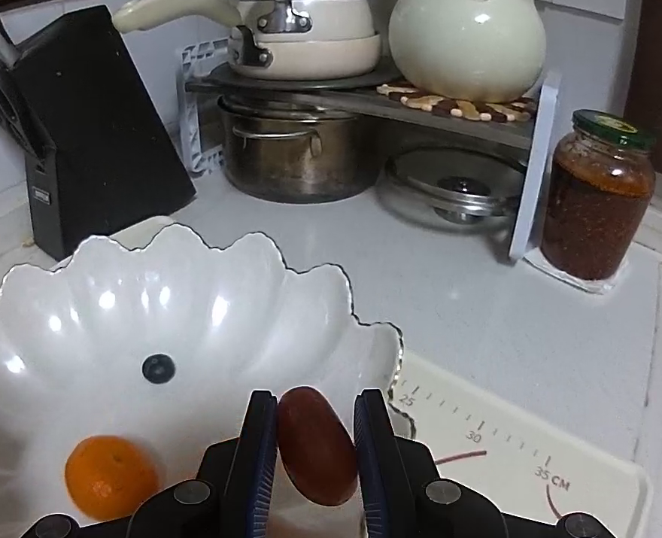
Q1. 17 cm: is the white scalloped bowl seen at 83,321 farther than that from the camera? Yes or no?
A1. Yes.

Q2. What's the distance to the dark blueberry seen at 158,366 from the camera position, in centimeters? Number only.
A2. 27.5

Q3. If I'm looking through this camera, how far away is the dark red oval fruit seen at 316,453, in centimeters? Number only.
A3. 10.7

